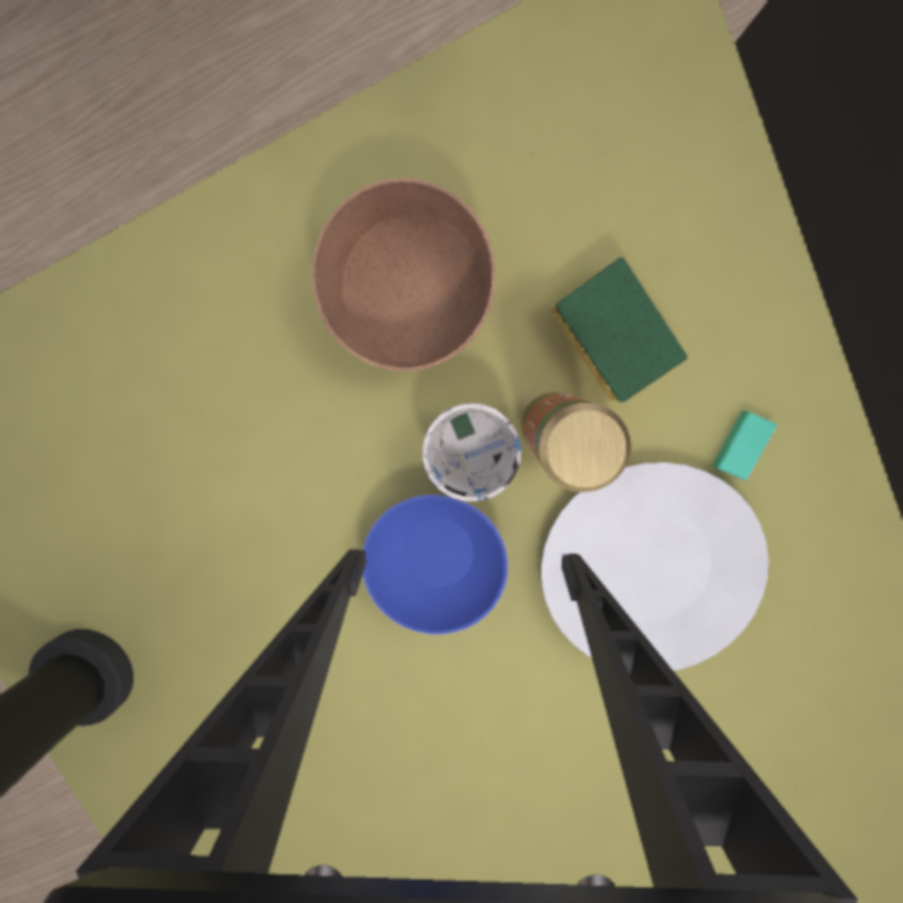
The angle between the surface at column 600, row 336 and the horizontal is 0°.
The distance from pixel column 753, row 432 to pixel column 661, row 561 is 13 cm.
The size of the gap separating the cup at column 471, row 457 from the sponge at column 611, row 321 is 8 cm.
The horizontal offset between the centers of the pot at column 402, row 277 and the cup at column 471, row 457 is 13 cm.
